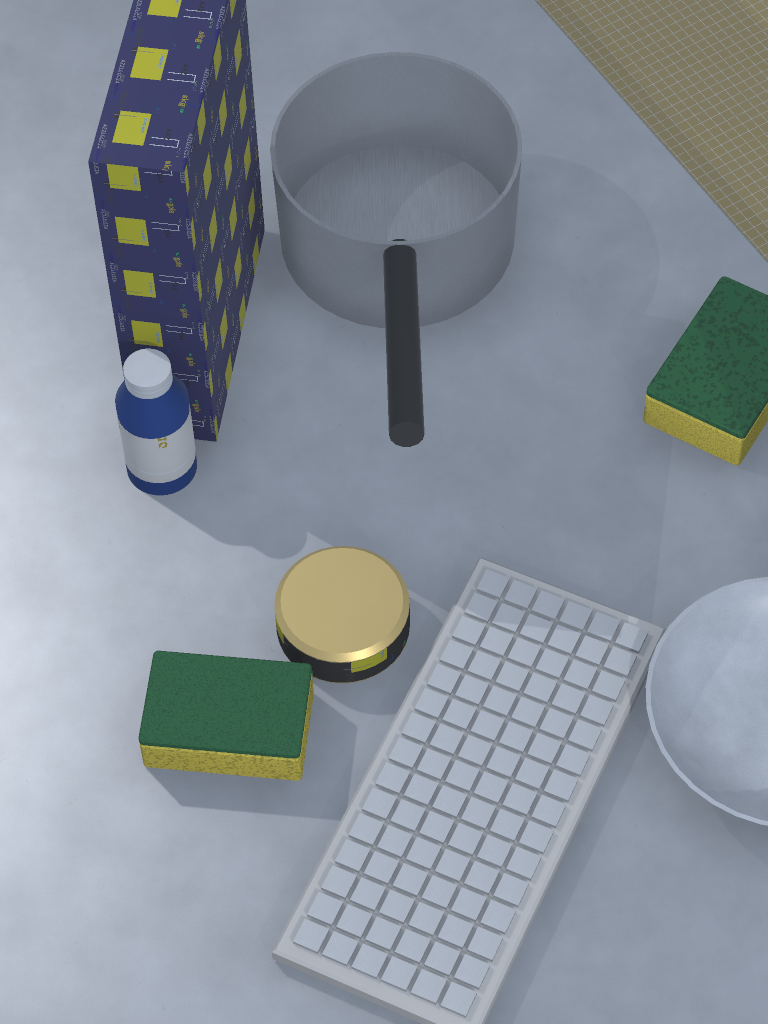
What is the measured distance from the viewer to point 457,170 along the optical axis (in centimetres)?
187.5

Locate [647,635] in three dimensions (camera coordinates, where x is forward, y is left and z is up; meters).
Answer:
(1.654, -0.166, -0.078)

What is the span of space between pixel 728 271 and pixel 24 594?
1.764 feet

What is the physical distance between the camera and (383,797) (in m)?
1.591

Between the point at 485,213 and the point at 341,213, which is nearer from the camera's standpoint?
the point at 485,213

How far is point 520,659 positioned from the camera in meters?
1.642

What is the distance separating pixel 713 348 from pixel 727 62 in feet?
3.890

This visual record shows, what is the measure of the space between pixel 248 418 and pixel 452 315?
0.162 meters

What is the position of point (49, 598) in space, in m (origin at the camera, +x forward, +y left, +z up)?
(1.691, 0.215, -0.056)

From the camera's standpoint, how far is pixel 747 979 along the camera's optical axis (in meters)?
1.542

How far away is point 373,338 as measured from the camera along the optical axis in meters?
1.800

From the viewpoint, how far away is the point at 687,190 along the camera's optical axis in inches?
73.52

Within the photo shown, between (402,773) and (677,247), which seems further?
(677,247)

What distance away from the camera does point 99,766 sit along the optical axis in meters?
1.624

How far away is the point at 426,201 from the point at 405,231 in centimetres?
3.1

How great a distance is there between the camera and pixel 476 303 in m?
1.814

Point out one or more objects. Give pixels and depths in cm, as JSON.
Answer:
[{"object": "can", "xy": [343, 613], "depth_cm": 164.1}, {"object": "box", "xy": [181, 192], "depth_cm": 153.8}]

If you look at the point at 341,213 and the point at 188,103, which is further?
the point at 341,213
